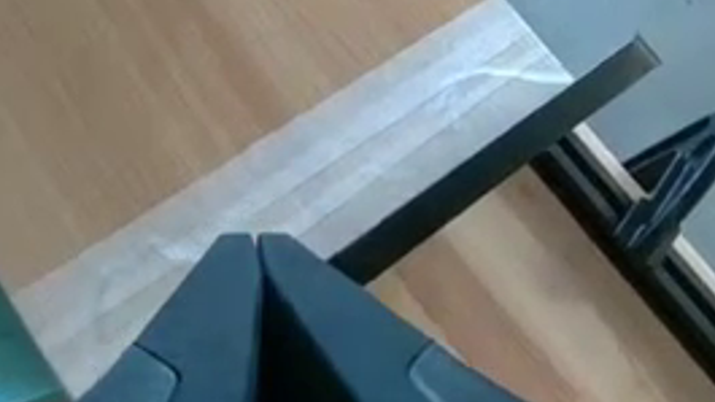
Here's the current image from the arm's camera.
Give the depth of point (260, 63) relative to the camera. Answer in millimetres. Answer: 280 mm.
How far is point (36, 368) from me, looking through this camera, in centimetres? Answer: 34.6 cm.
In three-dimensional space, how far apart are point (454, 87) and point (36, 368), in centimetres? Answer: 19.9 cm.
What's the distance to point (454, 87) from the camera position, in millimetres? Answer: 299 mm.
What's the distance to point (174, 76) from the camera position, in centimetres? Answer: 26.9 cm.
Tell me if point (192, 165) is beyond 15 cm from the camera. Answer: Yep.
